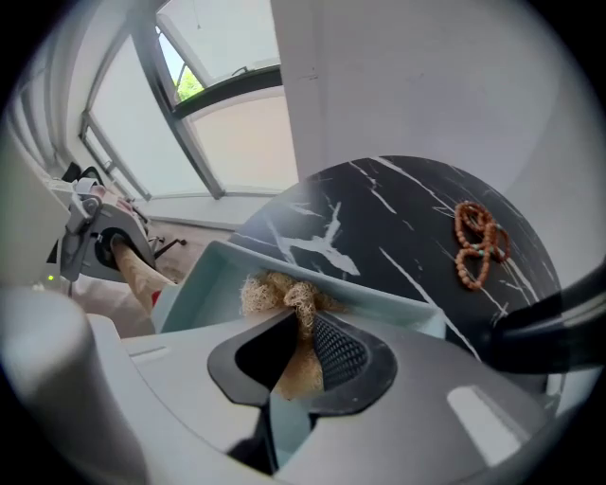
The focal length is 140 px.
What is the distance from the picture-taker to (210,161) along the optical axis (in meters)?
0.994

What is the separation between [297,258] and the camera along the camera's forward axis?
0.473 ft

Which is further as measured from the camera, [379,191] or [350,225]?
[379,191]

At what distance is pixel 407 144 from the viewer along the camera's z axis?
1.232ft

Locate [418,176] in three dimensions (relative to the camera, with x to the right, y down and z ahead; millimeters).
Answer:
(200, -111, 199)

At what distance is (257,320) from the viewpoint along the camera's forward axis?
0.263 feet

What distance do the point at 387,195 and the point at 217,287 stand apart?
9.30 inches

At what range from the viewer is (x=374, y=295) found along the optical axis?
9.1 centimetres

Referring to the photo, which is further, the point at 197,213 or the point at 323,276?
the point at 197,213

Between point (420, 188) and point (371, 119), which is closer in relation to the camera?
point (420, 188)

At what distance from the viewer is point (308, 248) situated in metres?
0.148

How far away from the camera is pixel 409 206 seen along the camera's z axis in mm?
164

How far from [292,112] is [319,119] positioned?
9.2 centimetres

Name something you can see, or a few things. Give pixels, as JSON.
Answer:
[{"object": "window", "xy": [219, 114]}]

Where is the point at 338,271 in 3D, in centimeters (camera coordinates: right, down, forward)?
(3.2, 3.0, 13.1)

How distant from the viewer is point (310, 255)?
144 millimetres

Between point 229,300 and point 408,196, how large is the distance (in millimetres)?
257

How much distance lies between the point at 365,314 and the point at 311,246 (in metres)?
0.083
